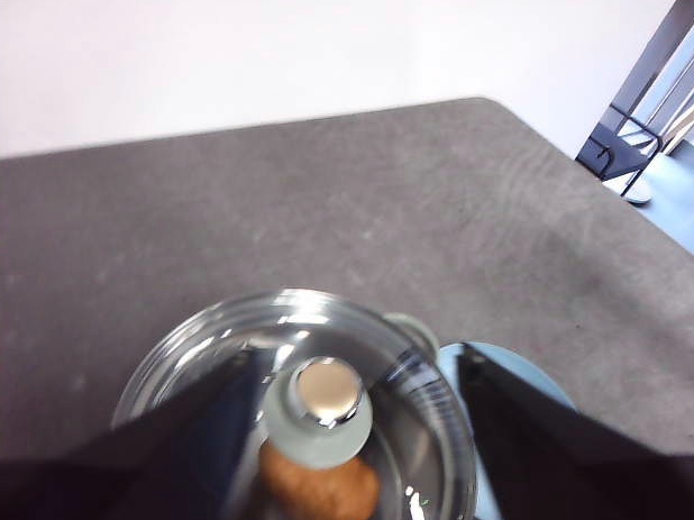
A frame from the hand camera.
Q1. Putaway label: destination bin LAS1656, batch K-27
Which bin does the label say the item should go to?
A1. Bin LAS1656

Q2. I want to know how far point (x=310, y=384) is from the camera. [cm]
A2. 31.2 cm

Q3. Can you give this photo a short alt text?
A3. A shiny metal bowl holding a few items sits on a dark grey table beside something light blue.

Q4. the depth at point (x=15, y=453) (cm)?
A4. 42.3 cm

Q5. Measure how far the pale green knob seen at (x=318, y=409) and point (x=613, y=486) are from each other. [cm]
A5. 24.9 cm

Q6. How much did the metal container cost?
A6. Can't tell from the photo.

Q7. Point (x=372, y=263): how much farther than point (x=88, y=412) (cm)?
A7. 22.2 cm

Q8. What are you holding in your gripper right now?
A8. Nothing, as far as I can see.

